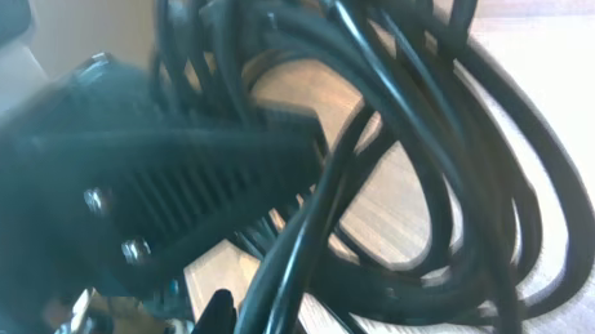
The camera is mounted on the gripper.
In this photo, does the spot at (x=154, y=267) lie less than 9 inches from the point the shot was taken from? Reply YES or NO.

YES

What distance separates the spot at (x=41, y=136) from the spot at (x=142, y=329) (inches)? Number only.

93

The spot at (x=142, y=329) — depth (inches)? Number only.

85

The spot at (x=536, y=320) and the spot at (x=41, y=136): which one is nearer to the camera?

spot at (x=41, y=136)

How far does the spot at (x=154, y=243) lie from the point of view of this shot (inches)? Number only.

5

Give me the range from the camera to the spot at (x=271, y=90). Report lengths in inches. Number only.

30

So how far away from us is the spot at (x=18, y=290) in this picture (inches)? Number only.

4

